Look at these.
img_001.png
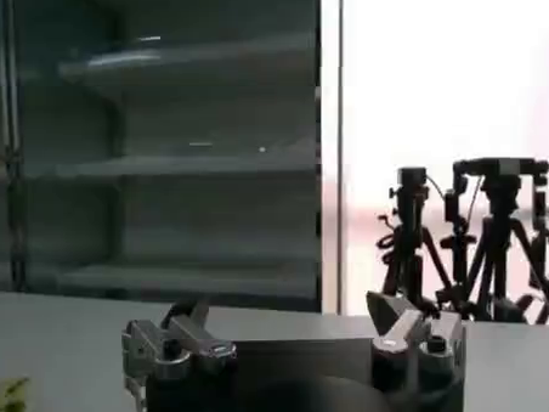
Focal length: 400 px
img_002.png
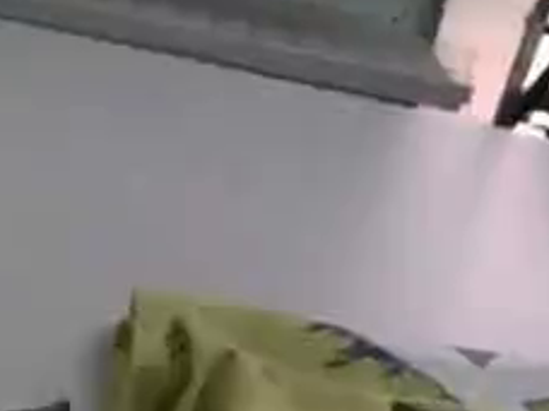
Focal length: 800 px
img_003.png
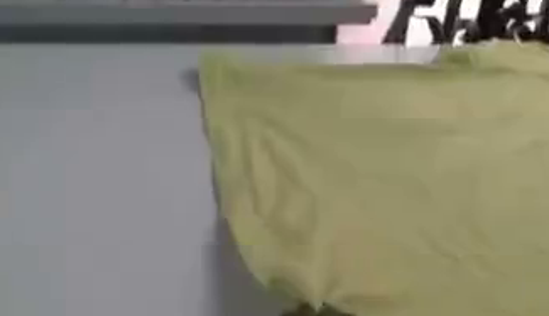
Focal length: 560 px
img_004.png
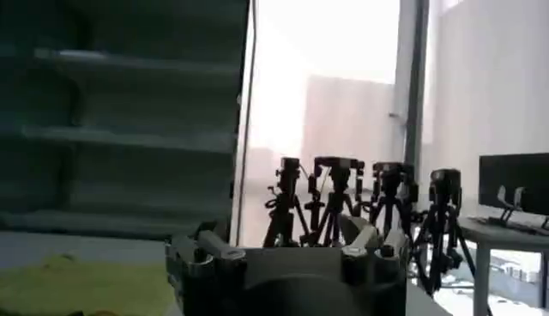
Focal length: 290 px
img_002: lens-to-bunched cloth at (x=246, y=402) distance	0.8 feet.
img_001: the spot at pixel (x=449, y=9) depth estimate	5.0 feet.
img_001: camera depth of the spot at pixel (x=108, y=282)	4.3 feet.
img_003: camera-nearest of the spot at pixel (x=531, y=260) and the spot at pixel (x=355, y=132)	The spot at pixel (x=531, y=260).
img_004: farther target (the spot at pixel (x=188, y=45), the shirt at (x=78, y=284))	The spot at pixel (x=188, y=45).
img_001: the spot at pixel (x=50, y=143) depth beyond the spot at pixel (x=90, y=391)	3.1 feet.
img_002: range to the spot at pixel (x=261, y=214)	1.3 feet.
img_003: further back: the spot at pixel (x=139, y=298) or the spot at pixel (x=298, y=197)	The spot at pixel (x=298, y=197).
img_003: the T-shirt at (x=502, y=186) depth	1.3 feet.
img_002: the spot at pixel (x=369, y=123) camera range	2.0 feet.
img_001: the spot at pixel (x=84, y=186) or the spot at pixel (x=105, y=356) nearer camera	The spot at pixel (x=105, y=356).
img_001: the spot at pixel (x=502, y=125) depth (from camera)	4.9 feet.
